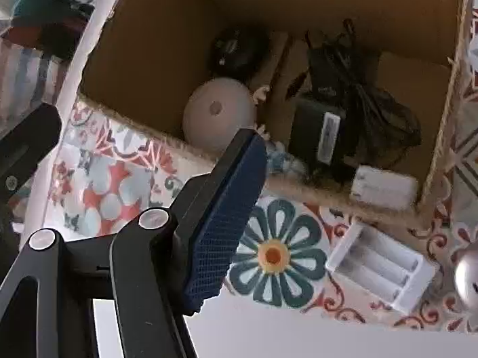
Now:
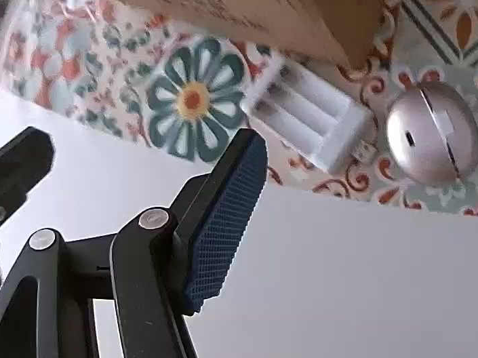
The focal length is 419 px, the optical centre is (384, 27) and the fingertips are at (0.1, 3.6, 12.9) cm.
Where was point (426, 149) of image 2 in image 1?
out of view
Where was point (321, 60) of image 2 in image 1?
[391, 222]
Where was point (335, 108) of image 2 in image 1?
[409, 264]
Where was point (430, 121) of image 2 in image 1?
out of view
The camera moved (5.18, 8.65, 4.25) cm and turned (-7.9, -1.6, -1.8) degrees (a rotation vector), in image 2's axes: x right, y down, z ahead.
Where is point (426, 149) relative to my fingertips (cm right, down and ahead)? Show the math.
Same point in image 1: out of view, so can't triangulate
Estimated depth ≈ 21.8 cm
Right of the camera ≈ 2.3 cm
Down from the camera ≈ 6.6 cm
From the fingertips = (right, down, depth) - fingertips = (2.3, 6.6, 21.8) - (0.1, 3.6, 12.9) = (2.2, 3.0, 8.9) cm
Between the fingers? no
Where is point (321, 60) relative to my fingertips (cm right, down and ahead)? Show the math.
Same point in image 1: (391, 222)
Lens distortion: too large to triangulate
Estimated depth ≈ 26.6 cm
Right of the camera = (x - centre x) × depth / focal length = (321 - 384) × 26.6 / 419 = -4.0 cm
Down from the camera = (y - centre y) × depth / focal length = (60 - 27) × 26.6 / 419 = 2.1 cm
From the fingertips = (right, down, depth) - fingertips = (-4.0, 2.1, 26.6) - (0.1, 3.6, 12.9) = (-4.1, -1.5, 13.7) cm
Between the fingers? no
